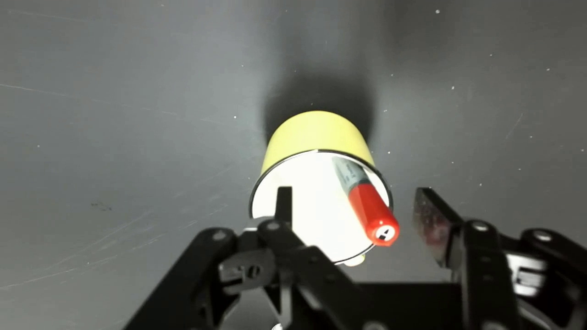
Tell me the distance between the camera and the pen seen at (371, 208). No need to be exact. Write numbers in words.
Answer:
one hundred seventy-five millimetres
Which is closest to the camera between pixel (412, 135) and pixel (305, 129)?
Answer:
pixel (305, 129)
Let me check the distance from pixel (36, 223) to the pen seen at (371, 208). No need to be exact. Write numbers in words.
Answer:
three hundred fifty-six millimetres
Tell which is farther away: pixel (541, 233) or pixel (113, 132).
Answer:
pixel (113, 132)
please estimate depth for pixel (36, 223)
No need to be exact. Write numbers in words.
Answer:
three hundred fifty millimetres
